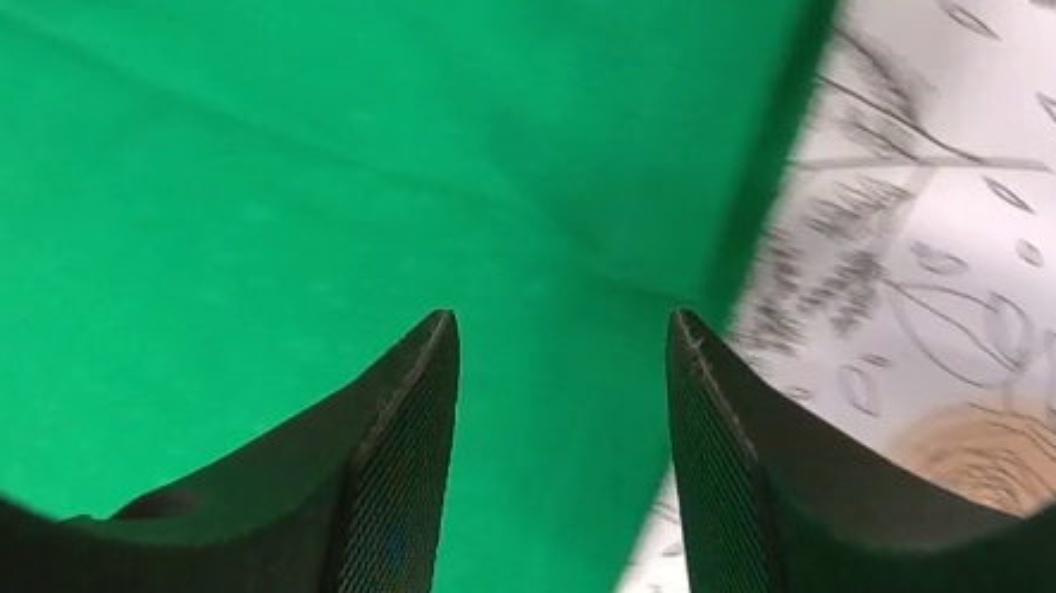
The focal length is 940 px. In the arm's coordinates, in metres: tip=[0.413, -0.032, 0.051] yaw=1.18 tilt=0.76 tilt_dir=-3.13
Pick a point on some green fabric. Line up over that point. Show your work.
Green fabric: pixel (241, 44)
Spot straight below the gripper: (629, 273)
Gap right in the image ≈ -0.087 m
Gap up in the image ≈ 0.044 m
Image right, in the arm's axes = (cos(yaw), sin(yaw)) = (cos(1.18), sin(1.18)) = (0.381, 0.925)
Image up, in the arm's axes = (-sin(yaw), cos(yaw)) = (-0.925, 0.381)
Move = gap right × image right + gap up × image up = -0.087 × (0.381, 0.925) + 0.044 × (-0.925, 0.381) = (-0.074, -0.064) m
New position = tip + move = (0.413, -0.032) + (-0.074, -0.064) = (0.339, -0.096) m
Length of the move = √((-0.074)² + (-0.064)²) = 0.098 m
Already lined up (within 0.02 m)? 0.098 ≥ 0.02, so no
